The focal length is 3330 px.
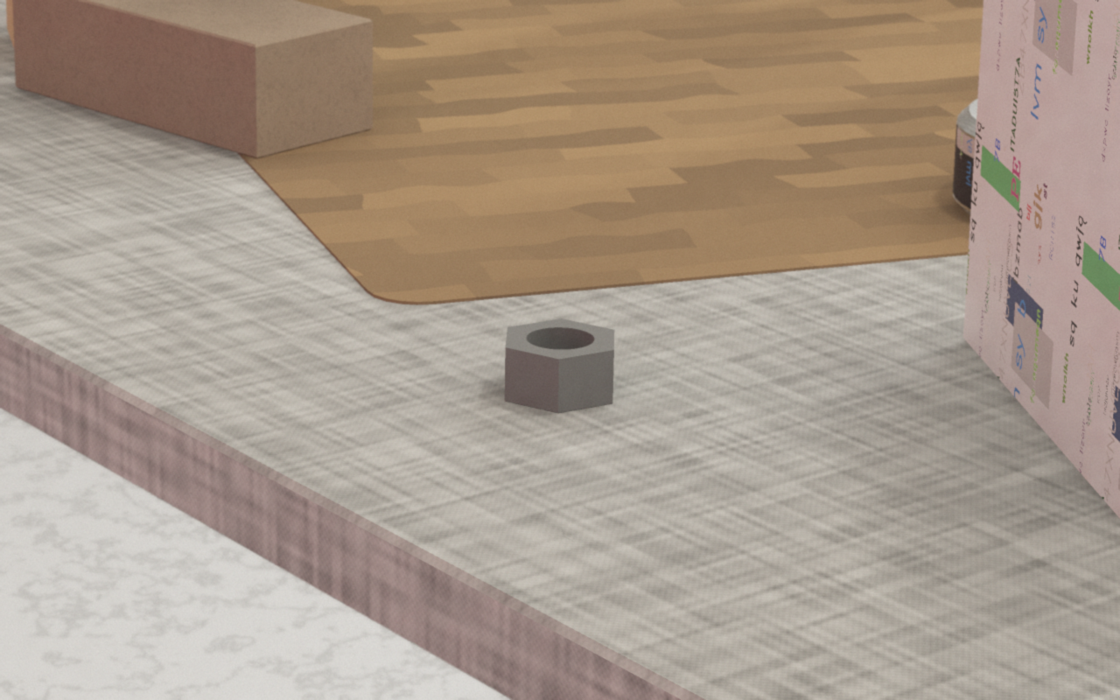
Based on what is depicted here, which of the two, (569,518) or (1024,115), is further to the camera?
(1024,115)

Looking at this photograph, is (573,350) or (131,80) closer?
(573,350)

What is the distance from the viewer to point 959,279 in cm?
110.3

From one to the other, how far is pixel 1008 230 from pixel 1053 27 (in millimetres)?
75

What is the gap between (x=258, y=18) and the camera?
124.4 centimetres

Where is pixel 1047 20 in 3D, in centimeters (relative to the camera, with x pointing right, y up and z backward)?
(13.9, 9.4, -94.8)

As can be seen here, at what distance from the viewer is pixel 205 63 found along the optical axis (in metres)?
1.227

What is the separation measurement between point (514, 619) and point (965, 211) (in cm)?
38.1

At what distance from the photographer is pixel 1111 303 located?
903 millimetres

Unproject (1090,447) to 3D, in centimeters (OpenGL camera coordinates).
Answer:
(14.8, -2.7, -92.5)

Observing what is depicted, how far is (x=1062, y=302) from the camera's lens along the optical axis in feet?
3.100

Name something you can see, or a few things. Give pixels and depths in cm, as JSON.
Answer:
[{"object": "nut", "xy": [559, 366], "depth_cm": 97.0}]

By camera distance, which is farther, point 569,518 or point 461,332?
point 461,332

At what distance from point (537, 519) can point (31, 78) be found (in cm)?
47.6

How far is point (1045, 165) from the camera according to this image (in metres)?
0.956

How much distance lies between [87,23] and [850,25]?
0.347 meters

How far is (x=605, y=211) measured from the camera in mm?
1166

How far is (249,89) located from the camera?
3.982ft
